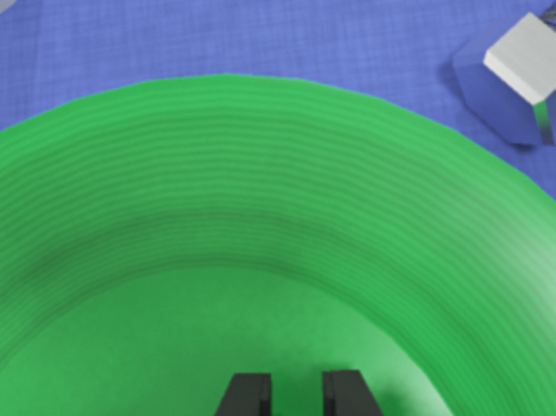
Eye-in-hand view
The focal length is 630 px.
How far is the spot at (492, 261) from where the picture was taken?

6 inches

Give the depth of the spot at (44, 415) relative to the camera.

7 inches

Estimate the distance from the camera to the spot at (42, 263).

7 inches

